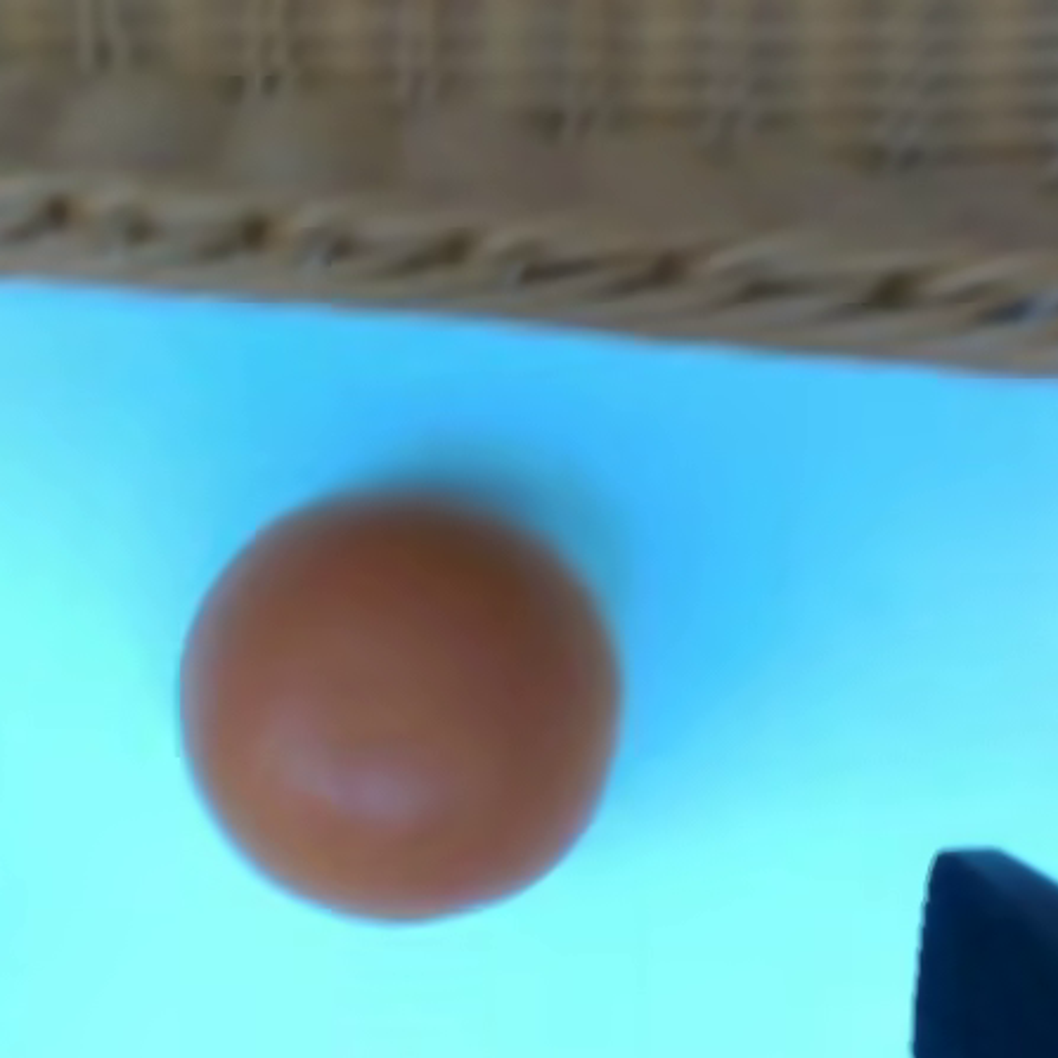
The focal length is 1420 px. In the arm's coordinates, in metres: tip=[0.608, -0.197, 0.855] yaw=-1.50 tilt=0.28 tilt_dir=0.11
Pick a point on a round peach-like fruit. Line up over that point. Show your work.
Round peach-like fruit: at (401, 701)
Spot straight below the gripper: (370, 745)
Gap right in the picture ≈ 0.004 m
Gap up in the picture ≈ 0.006 m
Picture right, in the arm's axes = (cos(yaw), sin(yaw)) = (cos(-1.50), sin(-1.50)) = (0.071, -0.997)
Picture up, in the arm's axes = (-sin(yaw), cos(yaw)) = (0.997, 0.071)
Move = gap right × picture right + gap up × picture up = 0.004 × (0.071, -0.997) + 0.006 × (0.997, 0.071) = (0.006, -0.004) m
New position = tip + move = (0.608, -0.197) + (0.006, -0.004) = (0.614, -0.201) m
Distance to move = √(0.006² + (-0.004)²) = 0.007 m
Already lined up (within 0.02 m)? 0.007 < 0.02, so yes
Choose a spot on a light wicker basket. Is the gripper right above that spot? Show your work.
Light wicker basket: at (332, 226)
Spot straight below the gripper: (370, 745)
Gap right in the picture ≈ -0.004 m
Gap up in the picture ≈ 0.066 m
Picture right, in the arm's axes = (cos(yaw), sin(yaw)) = (cos(-1.50), sin(-1.50)) = (0.071, -0.997)
Picture up, in the arm's axes = (-sin(yaw), cos(yaw)) = (0.997, 0.071)
Move = gap right × picture right + gap up × picture up = -0.004 × (0.071, -0.997) + 0.066 × (0.997, 0.071) = (0.066, 0.009) m
New position = tip + move = (0.608, -0.197) + (0.066, 0.009) = (0.674, -0.188) m
Distance to move = √(0.066² + 0.009²) = 0.067 m
Lined up (within 0.02 m)? 0.067 ≥ 0.02, so no
